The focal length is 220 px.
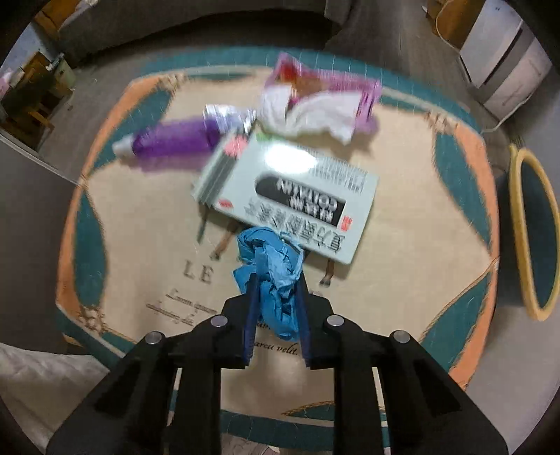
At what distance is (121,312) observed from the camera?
0.15 m

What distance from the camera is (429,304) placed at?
0.453 ft

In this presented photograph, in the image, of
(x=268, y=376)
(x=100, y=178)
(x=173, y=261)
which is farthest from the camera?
(x=100, y=178)

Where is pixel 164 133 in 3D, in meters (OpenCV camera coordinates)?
(-0.101, -0.085, 0.160)

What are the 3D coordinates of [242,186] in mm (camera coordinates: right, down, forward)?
(-26, -31, 153)

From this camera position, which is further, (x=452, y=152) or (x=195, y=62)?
(x=195, y=62)

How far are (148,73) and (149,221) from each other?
232mm

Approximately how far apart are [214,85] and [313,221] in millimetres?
189

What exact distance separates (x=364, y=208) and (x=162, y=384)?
0.496 feet

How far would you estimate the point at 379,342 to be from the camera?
0.07 m

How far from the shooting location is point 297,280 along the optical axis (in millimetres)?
113

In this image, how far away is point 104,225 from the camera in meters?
0.17

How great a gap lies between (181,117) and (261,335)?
0.735ft

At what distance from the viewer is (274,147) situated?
158mm

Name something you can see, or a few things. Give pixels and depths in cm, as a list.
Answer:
- small silvery packet (228, 114): 18.1 cm
- purple spray bottle (175, 140): 16.3 cm
- patterned tablecloth (403, 245): 15.4 cm
- white tissue (315, 117): 16.2 cm
- pink wrapper (326, 84): 16.0 cm
- crumpled blue wad (270, 252): 12.3 cm

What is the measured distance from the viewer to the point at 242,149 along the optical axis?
6.29 inches

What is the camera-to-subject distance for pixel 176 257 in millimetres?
163

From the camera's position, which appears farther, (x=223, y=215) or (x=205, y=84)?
(x=205, y=84)
